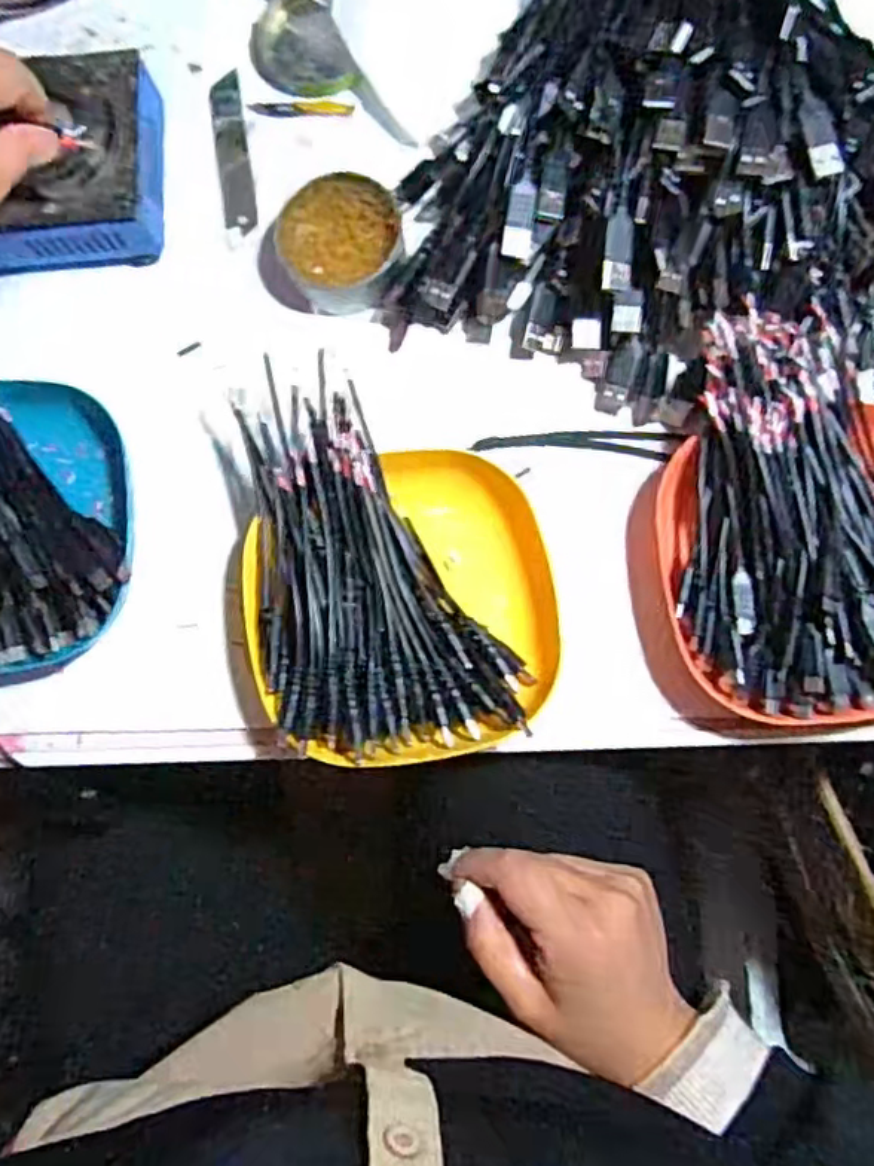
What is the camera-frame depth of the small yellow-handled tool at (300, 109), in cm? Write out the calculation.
Edges: (249, 110), (354, 108)
True size across the line of sight: about 5.7 cm
Size in pixels = sqrt((354 - 249)^2 + (110 - 108)^2) = 105 px
Focal length: about 880 px
Distance from the camera = focal length * true size / size in pixels = 880 * 5.7 / 105 = 47.8 cm
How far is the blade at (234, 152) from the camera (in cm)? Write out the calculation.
Edges: (222, 76), (243, 236)
True size across the line of sight: about 8.8 cm
Size in pixels = sqrt((243 - 222)^2 + (236 - 76)^2) = 161 px
Distance from the camera = focal length * true size / size in pixels = 880 * 8.8 / 161 = 48.1 cm
